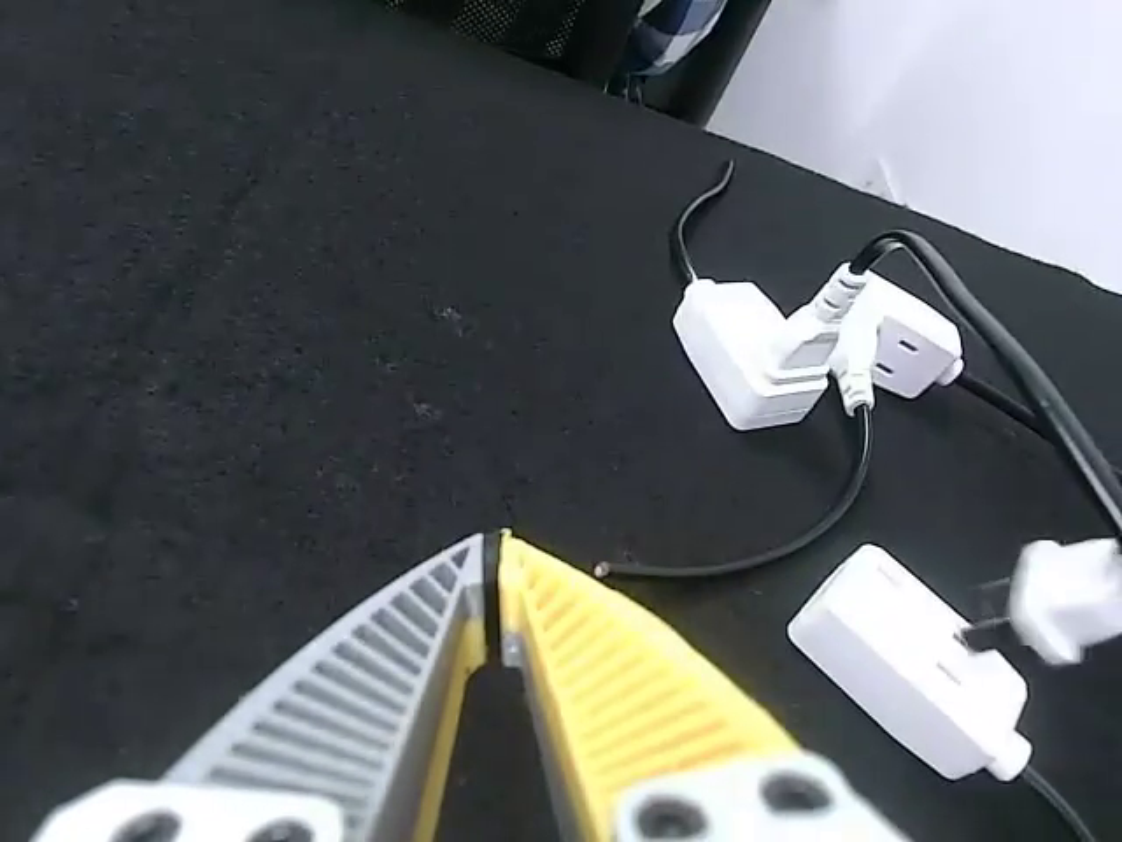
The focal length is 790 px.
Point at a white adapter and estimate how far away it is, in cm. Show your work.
Pixel: (873, 627)
Endpoints: (880, 723), (959, 636)
Apparent size = sqrt((959 - 880)**2 + (723 - 636)**2) = 118 px
Real size ~ 2.8 cm
Distance from the camera = focal length * real size / apparent size = 790 * 2.8 / 118 = 18.7 cm
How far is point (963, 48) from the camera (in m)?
1.363
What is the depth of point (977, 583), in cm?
23.6
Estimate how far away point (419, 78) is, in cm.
31.8
